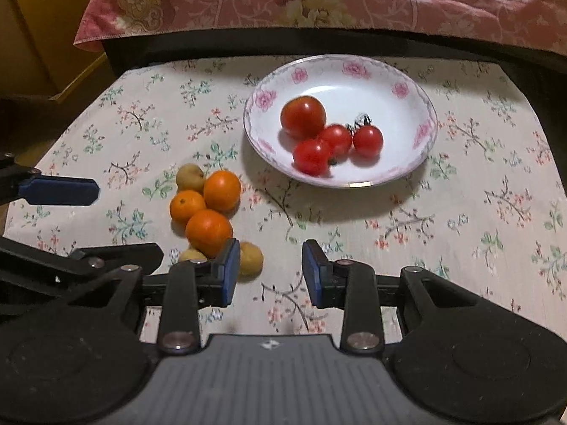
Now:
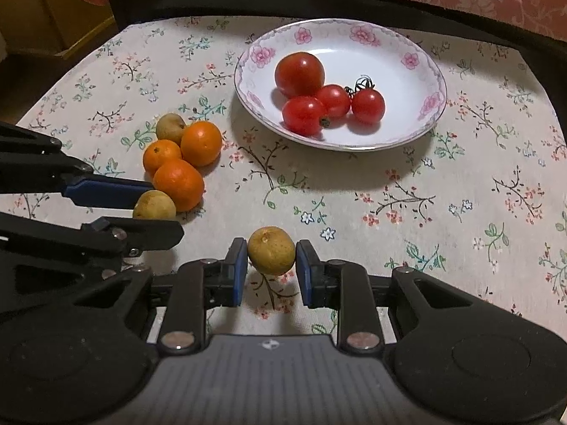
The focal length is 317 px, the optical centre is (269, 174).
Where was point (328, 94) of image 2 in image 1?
[331, 134]
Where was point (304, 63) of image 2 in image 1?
[307, 106]
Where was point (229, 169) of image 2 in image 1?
[250, 211]
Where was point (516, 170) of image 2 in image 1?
[504, 180]
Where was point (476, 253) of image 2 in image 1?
[475, 260]
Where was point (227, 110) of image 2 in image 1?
[239, 154]
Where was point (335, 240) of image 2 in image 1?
hidden
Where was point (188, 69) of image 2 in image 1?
[194, 115]
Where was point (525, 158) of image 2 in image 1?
[512, 167]
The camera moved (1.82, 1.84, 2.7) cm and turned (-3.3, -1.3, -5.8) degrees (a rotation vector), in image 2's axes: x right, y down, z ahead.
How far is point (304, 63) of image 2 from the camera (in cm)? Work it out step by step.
In image 1: (307, 106)
Lens distortion: too large to triangulate
Estimated depth ≈ 24.5 cm
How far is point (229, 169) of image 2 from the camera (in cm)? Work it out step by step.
In image 1: (250, 211)
Lens distortion: small
Corrected for the turn = (250, 211) rotated by (3.3, 1.3, 5.8) degrees = (255, 191)
Parallax in x = 255 - 229 = 26 px
Pixels from centre = 255 - 269 = -14 px
Depth = (focal length × move right - pixels from centre × move ahead) / parallax = (317 × 1.82 - (-14) × 2.7) / 26 = (576.94 - (-37.8)) / 26 = 614.74 / 26 = 23.6 cm
